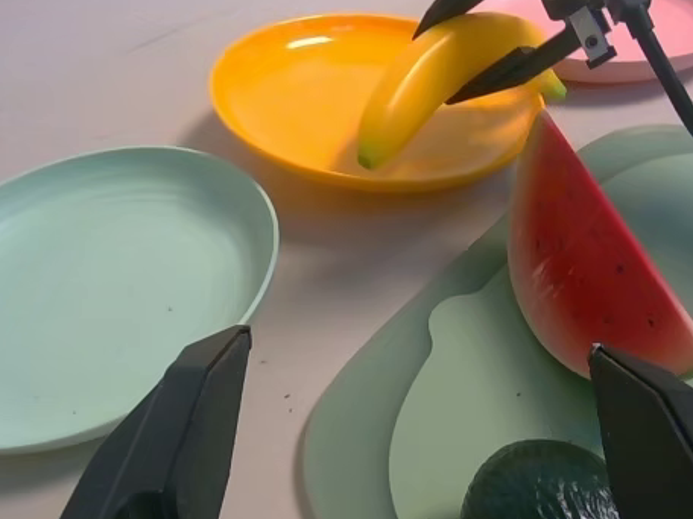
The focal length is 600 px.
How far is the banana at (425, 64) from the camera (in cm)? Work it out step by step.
Real span ≈ 3.4 cm
Edges: (409, 43), (449, 95)
Span in pixels = sqrt((449 - 409)^2 + (95 - 43)^2) = 66 px
Depth = focal length * real span / span in pixels = 600 * 3.4 / 66 = 30.9 cm
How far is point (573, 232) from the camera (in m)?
0.220
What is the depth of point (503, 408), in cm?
24.1
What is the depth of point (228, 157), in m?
0.368
